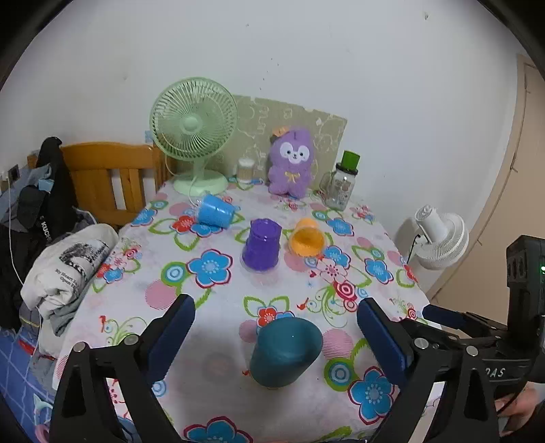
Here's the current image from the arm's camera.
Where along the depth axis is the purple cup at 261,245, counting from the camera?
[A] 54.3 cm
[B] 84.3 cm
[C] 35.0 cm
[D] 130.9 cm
C
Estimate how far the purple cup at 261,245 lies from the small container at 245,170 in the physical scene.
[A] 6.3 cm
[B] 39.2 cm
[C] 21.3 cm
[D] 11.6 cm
B
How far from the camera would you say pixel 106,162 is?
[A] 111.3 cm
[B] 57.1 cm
B
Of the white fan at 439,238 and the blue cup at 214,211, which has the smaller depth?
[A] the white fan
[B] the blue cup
B
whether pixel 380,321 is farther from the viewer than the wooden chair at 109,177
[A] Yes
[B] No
B
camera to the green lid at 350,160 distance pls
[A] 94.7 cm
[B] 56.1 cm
B
